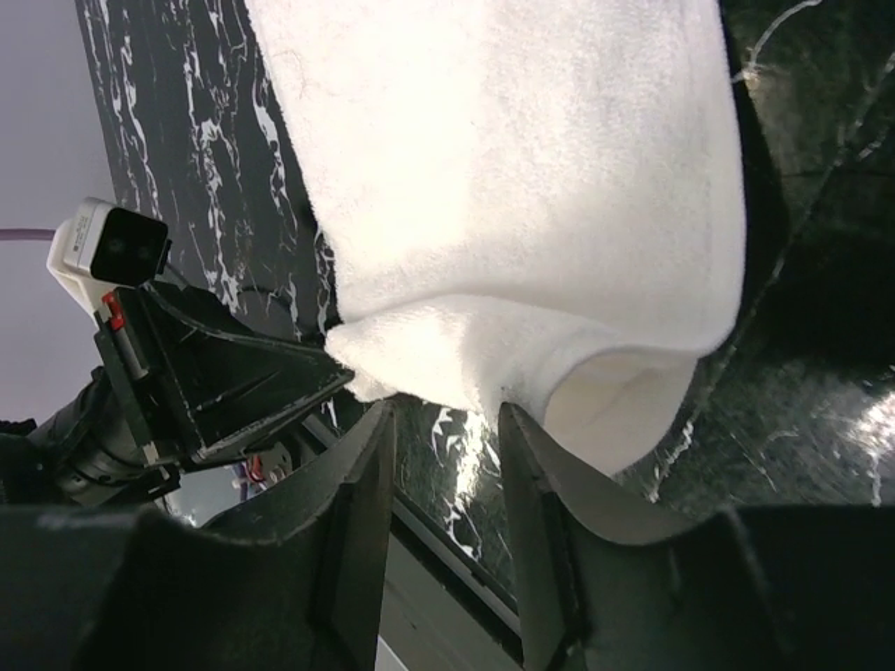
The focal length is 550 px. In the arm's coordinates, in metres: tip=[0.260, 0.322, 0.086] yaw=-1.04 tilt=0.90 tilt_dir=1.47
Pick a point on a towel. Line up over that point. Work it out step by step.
Towel: pixel (520, 167)
Spot straight below the gripper: (495, 389)
Offset right in the image ≈ -0.021 m (measured parallel to the ground, though from here the point appears right of the landing spot)
Offset up in the image ≈ 0.060 m
Image right, in the arm's axes = (cos(yaw), sin(yaw)) = (cos(-1.04), sin(-1.04)) = (0.506, -0.862)
Image up, in the arm's axes = (-sin(yaw), cos(yaw)) = (0.862, 0.506)
Move = offset right · image right + offset up · image up = -0.021 · (0.506, -0.862) + 0.060 · (0.862, 0.506) = (0.041, 0.048) m
New position = tip + move = (0.260, 0.322) + (0.041, 0.048) = (0.301, 0.370) m
Distance to move = √(0.041² + 0.048²) = 0.063 m
Lined up to begin with (within 0.02 m)? 0.063 ≥ 0.02, so no
